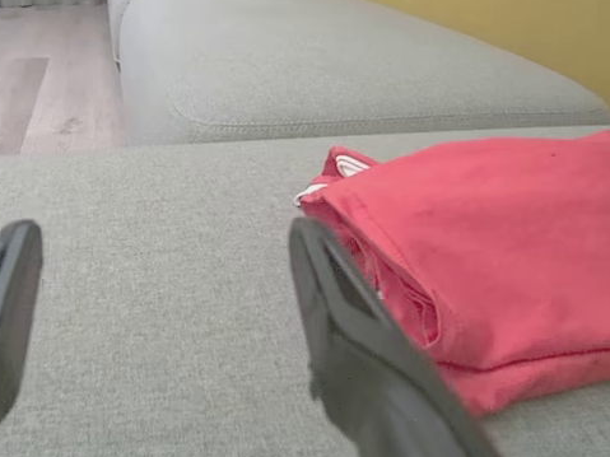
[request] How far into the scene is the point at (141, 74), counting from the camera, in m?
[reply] 0.954 m.
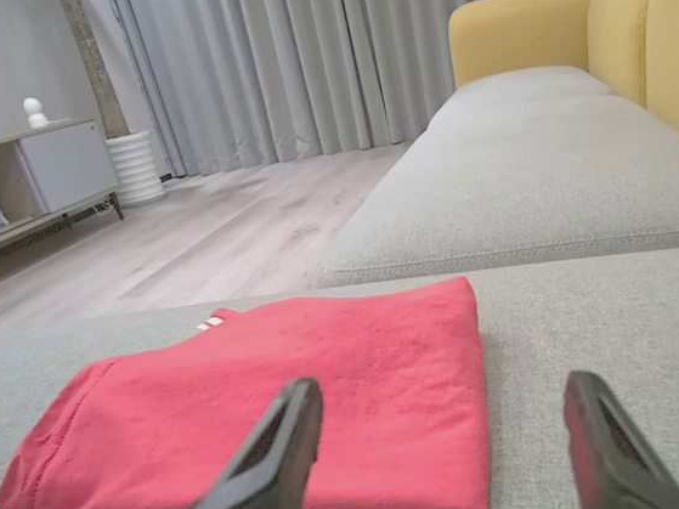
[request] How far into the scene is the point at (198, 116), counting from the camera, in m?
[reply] 4.202 m.
